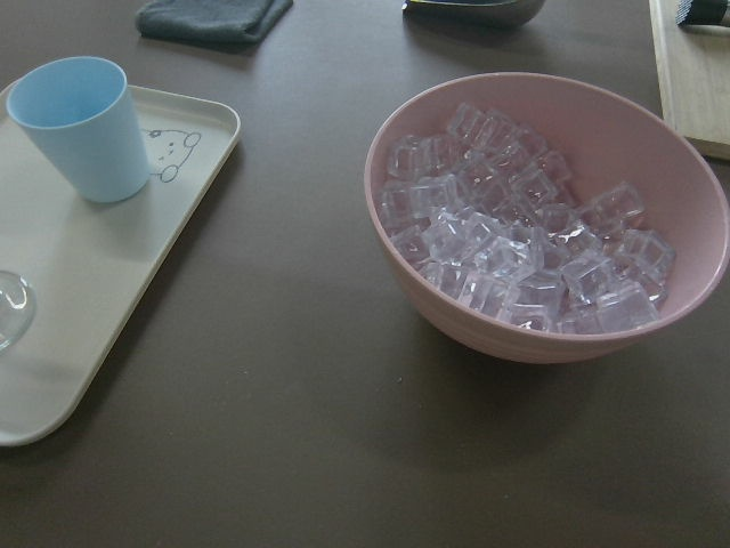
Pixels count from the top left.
Find out if point (30, 150) is farther than 90 cm from the camera
Answer: no
Find out if point (534, 370) is farther than 49 cm from the camera
Answer: no
Find out if point (594, 97) is farther than 20 cm from the camera
Answer: yes
Find out if point (299, 123) is farther than 110 cm from the camera
Answer: no
